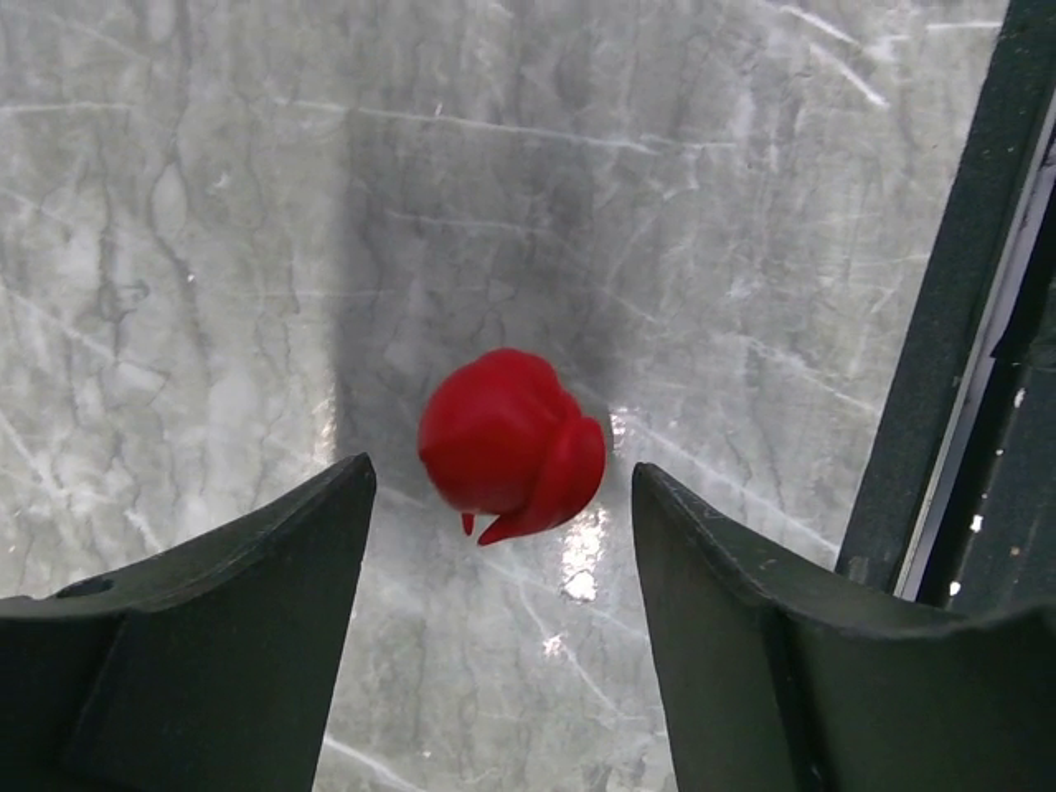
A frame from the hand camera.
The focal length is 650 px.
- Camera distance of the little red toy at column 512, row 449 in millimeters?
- About 118 mm
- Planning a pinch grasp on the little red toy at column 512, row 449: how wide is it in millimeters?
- About 32 mm
